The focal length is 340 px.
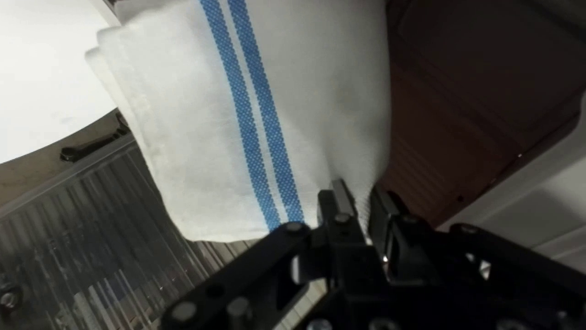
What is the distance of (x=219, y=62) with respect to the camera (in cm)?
17.0

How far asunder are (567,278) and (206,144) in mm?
158

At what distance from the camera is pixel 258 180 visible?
182mm

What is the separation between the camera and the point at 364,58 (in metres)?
0.16

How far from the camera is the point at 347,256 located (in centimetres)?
9.9

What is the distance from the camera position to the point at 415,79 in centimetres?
42.9

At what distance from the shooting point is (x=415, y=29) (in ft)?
1.35

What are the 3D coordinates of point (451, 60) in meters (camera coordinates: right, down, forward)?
(0.189, -0.125, 0.400)

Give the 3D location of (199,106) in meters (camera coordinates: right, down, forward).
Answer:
(-0.049, -0.031, 0.177)

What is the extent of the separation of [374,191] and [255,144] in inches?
2.59

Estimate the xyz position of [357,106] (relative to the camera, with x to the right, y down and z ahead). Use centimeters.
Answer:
(3.2, -2.9, 16.7)

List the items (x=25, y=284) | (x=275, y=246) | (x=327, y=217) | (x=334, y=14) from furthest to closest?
(x=25, y=284), (x=334, y=14), (x=327, y=217), (x=275, y=246)

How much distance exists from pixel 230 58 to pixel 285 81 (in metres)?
0.03

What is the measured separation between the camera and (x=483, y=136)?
1.316 feet

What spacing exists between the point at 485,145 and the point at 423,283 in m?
0.35

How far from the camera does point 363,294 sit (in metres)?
0.08

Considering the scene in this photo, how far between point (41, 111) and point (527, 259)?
686 millimetres

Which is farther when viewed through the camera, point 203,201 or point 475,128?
point 475,128

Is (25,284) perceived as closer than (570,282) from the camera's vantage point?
No

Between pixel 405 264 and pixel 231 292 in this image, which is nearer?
pixel 231 292

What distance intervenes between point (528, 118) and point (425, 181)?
0.13m

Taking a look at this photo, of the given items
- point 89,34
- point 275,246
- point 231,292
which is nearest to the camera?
point 231,292

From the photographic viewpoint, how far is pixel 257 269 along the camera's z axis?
0.10 metres
